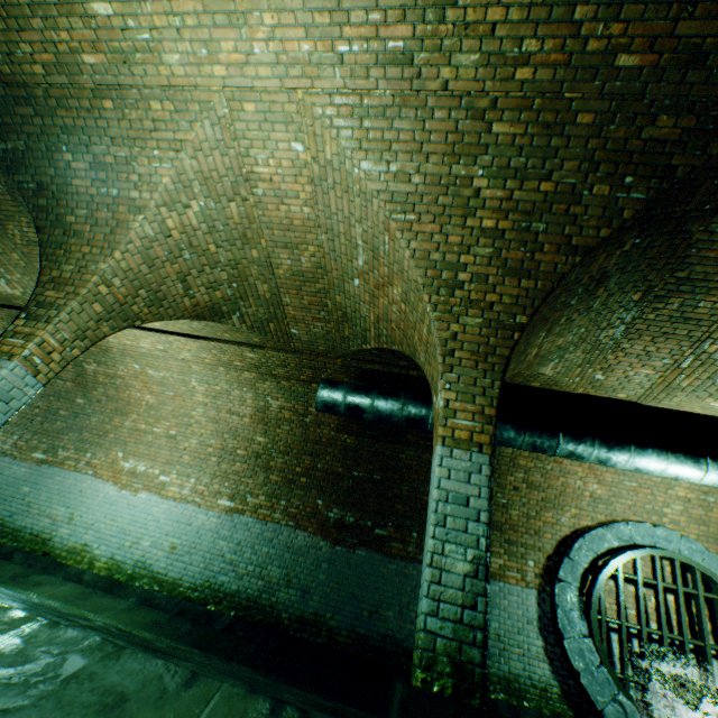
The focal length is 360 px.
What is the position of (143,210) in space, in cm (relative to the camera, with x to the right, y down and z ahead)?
(-267, -184, 443)

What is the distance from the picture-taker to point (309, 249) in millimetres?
5012

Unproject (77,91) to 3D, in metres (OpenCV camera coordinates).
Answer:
(-3.19, -3.03, 4.07)

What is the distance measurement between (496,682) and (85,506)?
8.71 m

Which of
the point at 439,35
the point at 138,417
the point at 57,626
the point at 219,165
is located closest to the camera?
the point at 57,626

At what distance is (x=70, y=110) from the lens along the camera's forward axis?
422 centimetres

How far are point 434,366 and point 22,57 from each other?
5.49 metres

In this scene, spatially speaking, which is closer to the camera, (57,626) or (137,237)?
(57,626)

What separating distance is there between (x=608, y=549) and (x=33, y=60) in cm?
1079

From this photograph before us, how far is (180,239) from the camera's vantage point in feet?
15.9

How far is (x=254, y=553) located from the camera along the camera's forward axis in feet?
23.4

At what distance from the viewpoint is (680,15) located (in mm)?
2543

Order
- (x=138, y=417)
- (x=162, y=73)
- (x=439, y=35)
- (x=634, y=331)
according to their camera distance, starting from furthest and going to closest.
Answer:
(x=138, y=417), (x=634, y=331), (x=162, y=73), (x=439, y=35)

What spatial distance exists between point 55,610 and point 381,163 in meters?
4.77

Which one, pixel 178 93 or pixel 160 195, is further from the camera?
pixel 160 195

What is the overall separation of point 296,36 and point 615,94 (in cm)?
274

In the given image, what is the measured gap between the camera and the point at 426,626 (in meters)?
2.30

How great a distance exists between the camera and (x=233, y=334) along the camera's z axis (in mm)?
6891

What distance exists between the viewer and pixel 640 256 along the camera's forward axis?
3869 millimetres

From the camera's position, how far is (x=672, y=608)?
6.26 m

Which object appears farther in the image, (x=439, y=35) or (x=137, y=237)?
(x=137, y=237)

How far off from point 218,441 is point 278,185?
6.17 m

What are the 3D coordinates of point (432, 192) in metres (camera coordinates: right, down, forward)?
(0.76, -1.72, 3.70)
